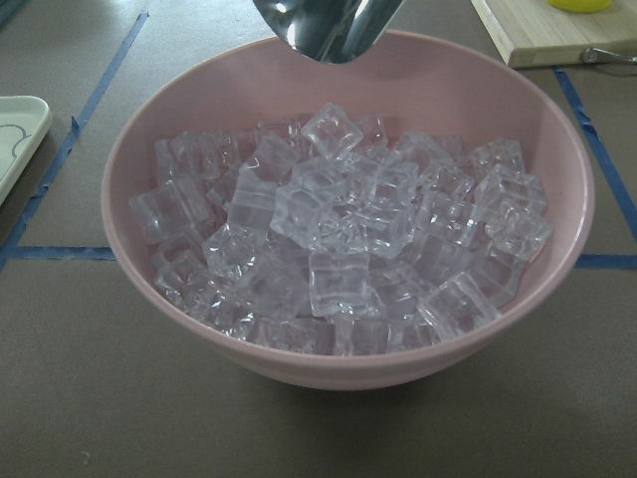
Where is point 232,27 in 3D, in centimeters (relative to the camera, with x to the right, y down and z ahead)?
(-8.8, -21.7, 46.9)

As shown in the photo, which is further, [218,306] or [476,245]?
[476,245]

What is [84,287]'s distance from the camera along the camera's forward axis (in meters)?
0.28

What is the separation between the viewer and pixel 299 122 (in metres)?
0.27

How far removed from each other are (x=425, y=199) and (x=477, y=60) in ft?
0.25

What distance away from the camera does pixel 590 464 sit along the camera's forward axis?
0.671 ft

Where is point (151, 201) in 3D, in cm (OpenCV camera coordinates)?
(-7.4, -1.8, 20.4)

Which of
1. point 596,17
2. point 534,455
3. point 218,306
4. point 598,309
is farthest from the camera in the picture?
point 596,17

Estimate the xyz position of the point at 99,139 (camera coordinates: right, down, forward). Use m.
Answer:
(-0.173, -0.080, 0.365)

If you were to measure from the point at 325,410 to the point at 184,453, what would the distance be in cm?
6.9

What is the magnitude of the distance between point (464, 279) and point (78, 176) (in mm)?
286

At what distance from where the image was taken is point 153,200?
0.20 m

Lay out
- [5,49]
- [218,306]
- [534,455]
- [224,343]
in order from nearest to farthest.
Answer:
[224,343]
[218,306]
[534,455]
[5,49]

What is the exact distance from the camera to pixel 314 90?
0.863ft

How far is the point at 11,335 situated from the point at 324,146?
0.672 feet

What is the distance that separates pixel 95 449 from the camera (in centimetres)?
21.8

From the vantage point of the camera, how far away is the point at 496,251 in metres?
0.20

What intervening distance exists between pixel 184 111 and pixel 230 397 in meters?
0.15

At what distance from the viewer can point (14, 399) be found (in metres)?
0.23

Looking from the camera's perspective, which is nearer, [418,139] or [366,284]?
[366,284]

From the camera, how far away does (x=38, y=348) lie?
0.830 feet

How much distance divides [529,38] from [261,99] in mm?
271

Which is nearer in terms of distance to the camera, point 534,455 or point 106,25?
point 534,455
